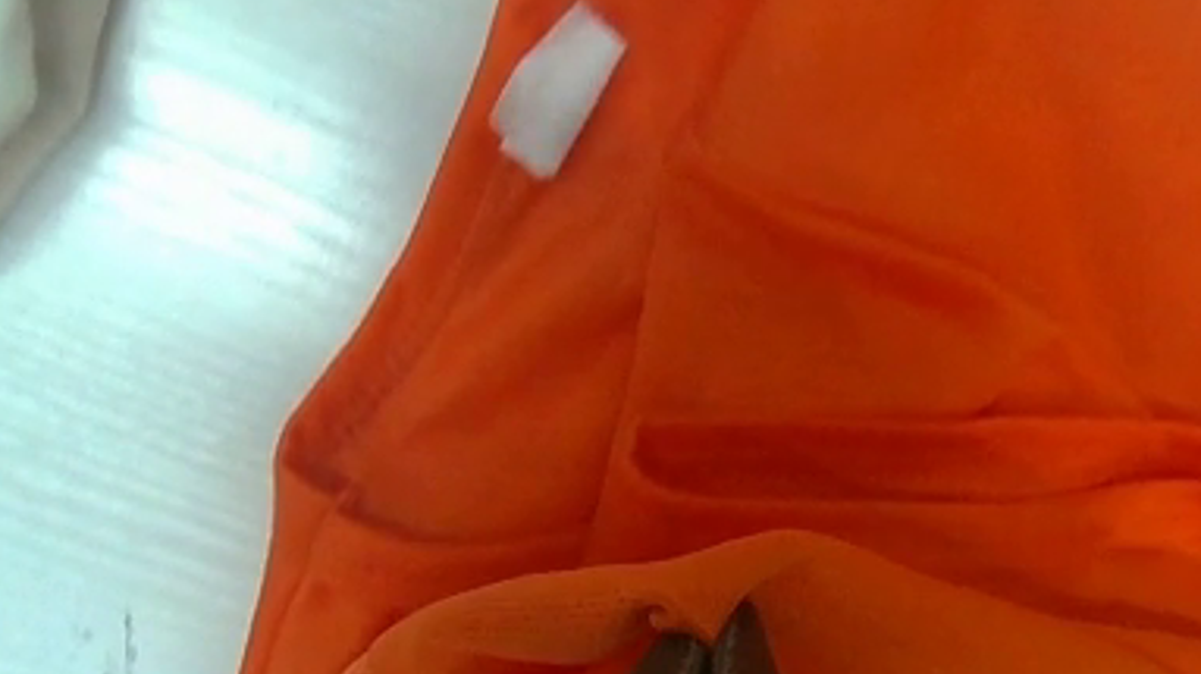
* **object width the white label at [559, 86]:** 1.4 cm
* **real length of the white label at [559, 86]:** 2.8 cm
